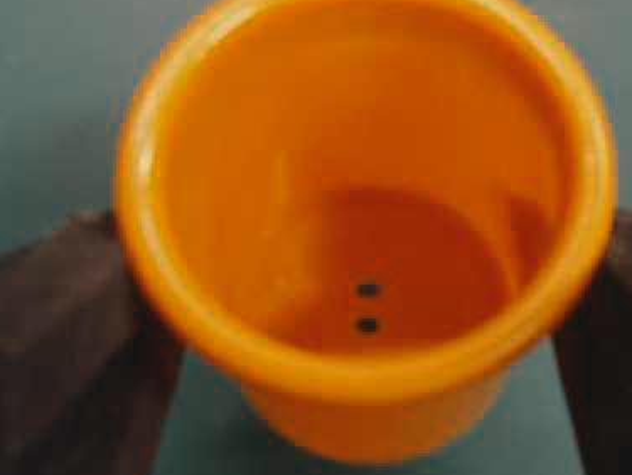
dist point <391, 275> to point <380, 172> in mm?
18 millimeters

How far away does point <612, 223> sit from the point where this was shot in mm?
117 millimeters

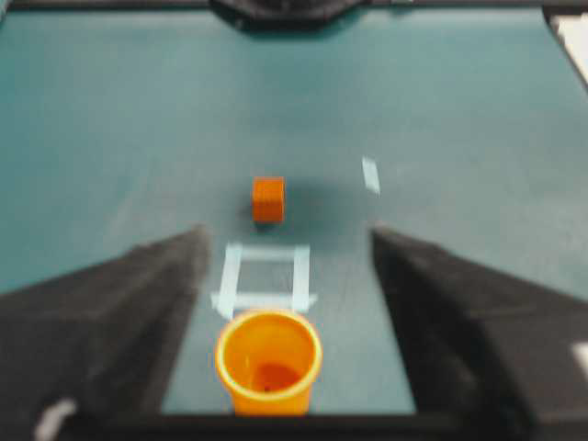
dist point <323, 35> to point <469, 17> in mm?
202 millimeters

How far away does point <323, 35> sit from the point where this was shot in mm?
737 millimeters

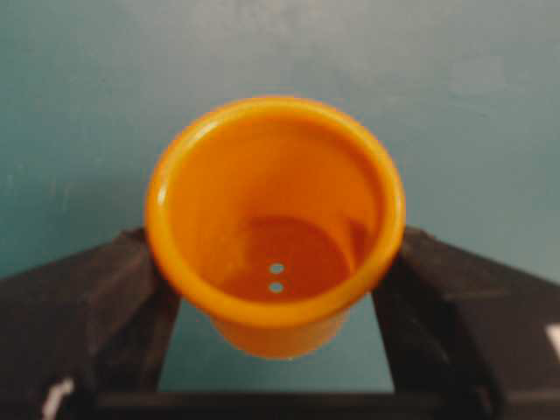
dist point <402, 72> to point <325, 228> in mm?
126 millimeters

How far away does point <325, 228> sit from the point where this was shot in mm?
161 millimeters

